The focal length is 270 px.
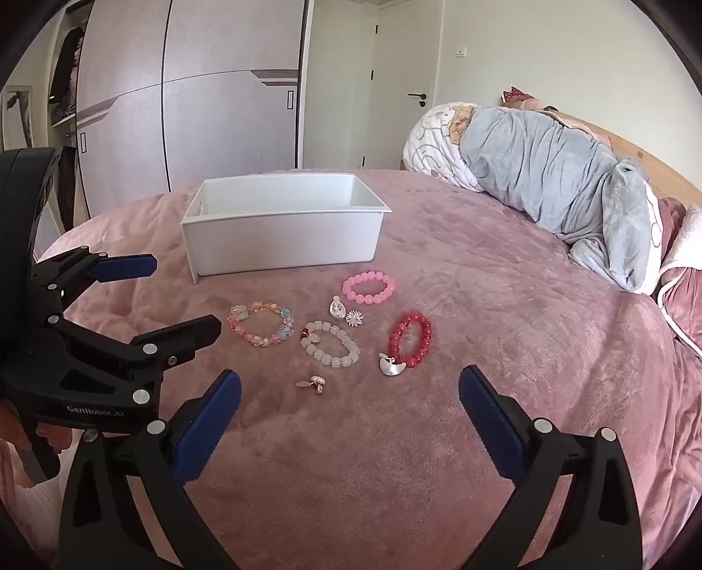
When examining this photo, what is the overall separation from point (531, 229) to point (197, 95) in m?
1.868

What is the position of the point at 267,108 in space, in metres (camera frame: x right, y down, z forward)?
(-0.552, -1.202, 1.417)

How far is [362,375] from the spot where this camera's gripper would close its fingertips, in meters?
0.131

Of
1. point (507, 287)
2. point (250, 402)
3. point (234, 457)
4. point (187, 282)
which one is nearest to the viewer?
point (234, 457)

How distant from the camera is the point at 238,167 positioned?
1570 mm

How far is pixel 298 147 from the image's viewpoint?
5.574 ft

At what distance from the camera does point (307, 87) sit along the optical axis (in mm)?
1867

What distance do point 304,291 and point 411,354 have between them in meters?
0.160

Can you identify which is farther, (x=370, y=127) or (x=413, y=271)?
(x=370, y=127)

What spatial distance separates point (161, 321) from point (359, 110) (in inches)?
106.30

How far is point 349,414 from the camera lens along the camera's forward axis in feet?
0.690

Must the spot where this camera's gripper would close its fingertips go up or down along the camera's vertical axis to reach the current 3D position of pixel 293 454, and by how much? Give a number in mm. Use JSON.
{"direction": "down", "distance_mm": 87}

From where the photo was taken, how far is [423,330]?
30.9 centimetres

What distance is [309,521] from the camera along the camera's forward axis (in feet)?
0.416

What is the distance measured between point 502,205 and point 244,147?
1562 mm

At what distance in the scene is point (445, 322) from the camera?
320mm

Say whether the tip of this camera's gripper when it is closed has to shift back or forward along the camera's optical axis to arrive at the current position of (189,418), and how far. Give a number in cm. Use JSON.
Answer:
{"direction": "back", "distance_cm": 6.1}

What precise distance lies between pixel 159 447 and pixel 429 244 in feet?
1.731

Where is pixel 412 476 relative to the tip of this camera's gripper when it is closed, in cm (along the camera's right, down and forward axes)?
(4.2, 9.6, 2.7)

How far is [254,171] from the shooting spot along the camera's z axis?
165.1cm

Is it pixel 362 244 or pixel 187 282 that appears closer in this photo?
pixel 187 282

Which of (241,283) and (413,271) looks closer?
(241,283)

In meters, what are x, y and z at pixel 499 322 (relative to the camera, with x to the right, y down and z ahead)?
(0.199, 0.042, 0.321)

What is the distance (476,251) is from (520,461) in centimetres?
52.6

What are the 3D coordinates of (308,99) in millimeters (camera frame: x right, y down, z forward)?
(-384, -1713, 1945)

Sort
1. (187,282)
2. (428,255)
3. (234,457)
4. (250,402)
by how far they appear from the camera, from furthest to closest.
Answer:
(428,255)
(187,282)
(250,402)
(234,457)

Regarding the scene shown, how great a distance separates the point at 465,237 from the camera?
22.53 inches
